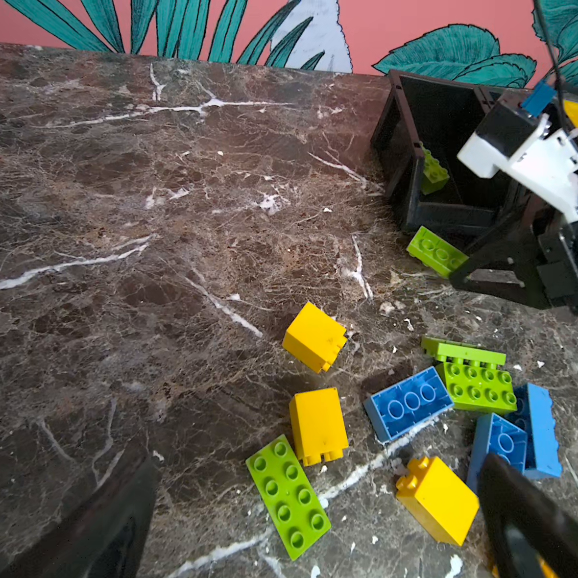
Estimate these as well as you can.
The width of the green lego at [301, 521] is 3.1 cm.
